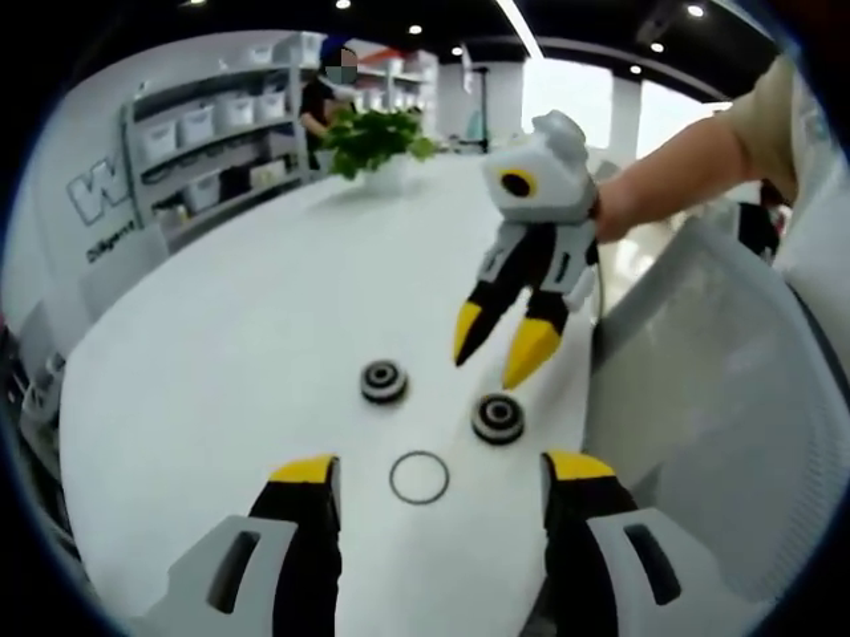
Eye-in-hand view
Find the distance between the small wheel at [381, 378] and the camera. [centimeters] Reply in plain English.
Measured from the camera, the small wheel at [381, 378] is 24.4 centimeters away.
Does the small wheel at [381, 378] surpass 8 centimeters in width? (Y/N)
N.
